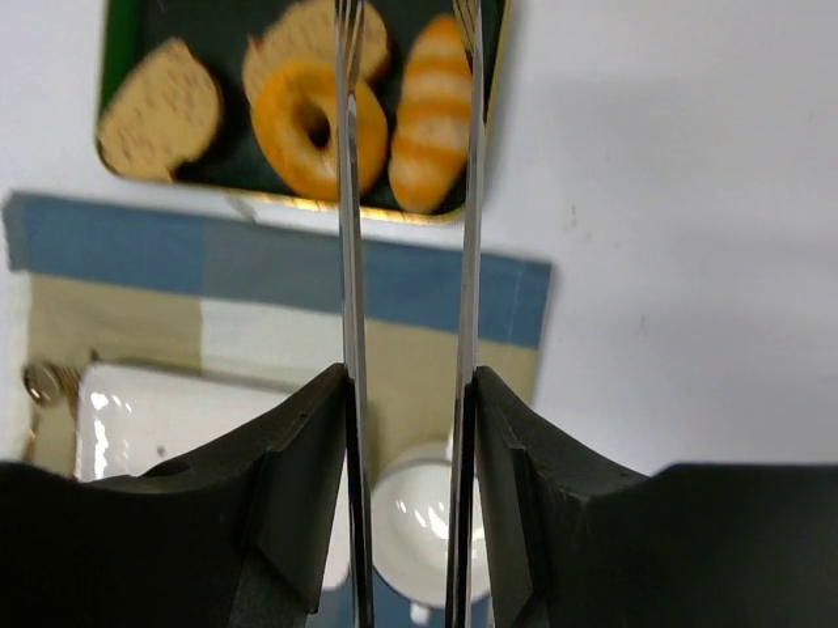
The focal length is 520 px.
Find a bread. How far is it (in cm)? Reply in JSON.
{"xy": [159, 124], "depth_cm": 38.9}
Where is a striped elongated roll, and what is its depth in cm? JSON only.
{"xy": [428, 156], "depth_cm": 34.1}
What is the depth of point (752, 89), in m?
0.33
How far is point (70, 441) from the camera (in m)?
0.46
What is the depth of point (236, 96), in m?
0.39
